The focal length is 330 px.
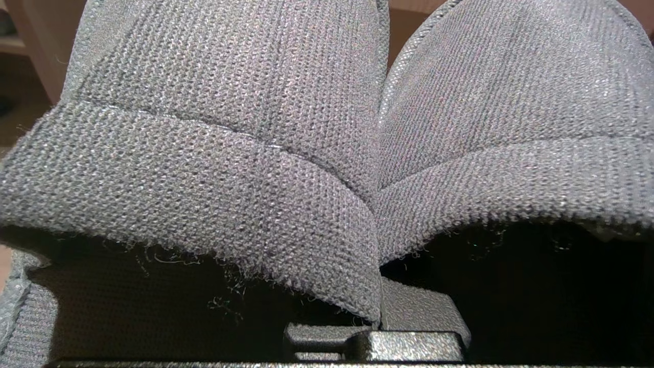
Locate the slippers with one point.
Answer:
[327, 154]

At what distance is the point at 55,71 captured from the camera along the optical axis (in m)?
0.724
